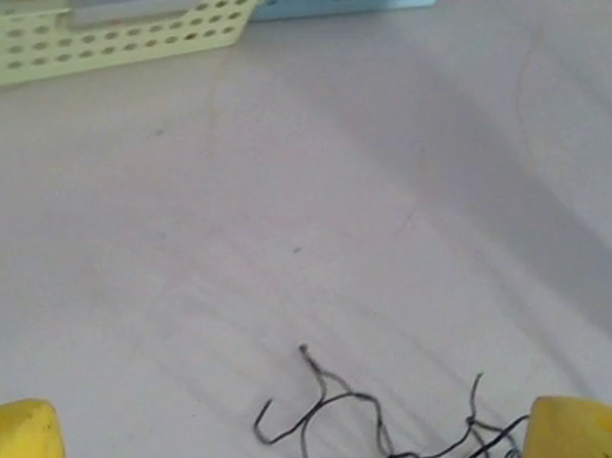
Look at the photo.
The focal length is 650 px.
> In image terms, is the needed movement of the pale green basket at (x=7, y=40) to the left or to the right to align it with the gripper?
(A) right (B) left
A
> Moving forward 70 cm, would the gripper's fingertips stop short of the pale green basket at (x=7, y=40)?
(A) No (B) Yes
A
